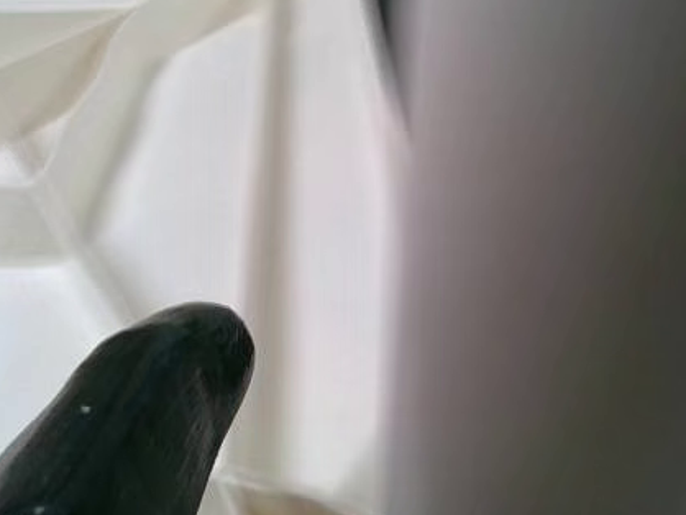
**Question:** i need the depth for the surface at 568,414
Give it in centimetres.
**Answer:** 5.9

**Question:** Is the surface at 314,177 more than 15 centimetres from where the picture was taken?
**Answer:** Yep

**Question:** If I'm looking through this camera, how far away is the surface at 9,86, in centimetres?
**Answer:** 31.7

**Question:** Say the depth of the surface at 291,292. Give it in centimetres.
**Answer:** 19.9

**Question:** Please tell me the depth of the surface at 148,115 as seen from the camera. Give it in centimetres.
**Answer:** 29.8

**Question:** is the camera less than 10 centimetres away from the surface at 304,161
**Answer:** Nope

